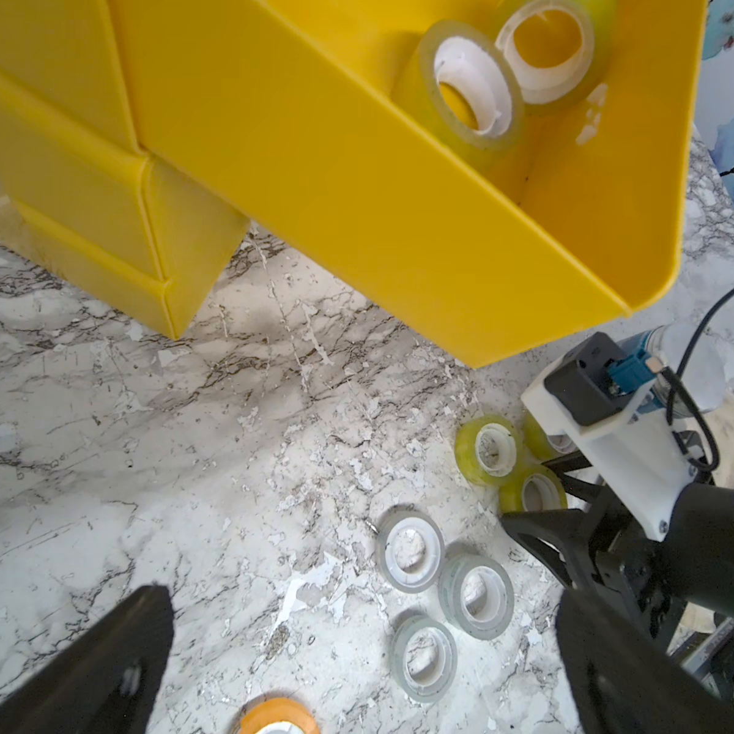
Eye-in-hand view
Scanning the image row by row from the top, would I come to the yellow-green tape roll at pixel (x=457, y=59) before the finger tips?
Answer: yes
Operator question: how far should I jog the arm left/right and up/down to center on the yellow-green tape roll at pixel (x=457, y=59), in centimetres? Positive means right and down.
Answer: +3.4, -11.6
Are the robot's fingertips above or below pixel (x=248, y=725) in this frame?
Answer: above
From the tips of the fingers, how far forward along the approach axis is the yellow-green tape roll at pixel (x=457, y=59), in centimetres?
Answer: 11.6
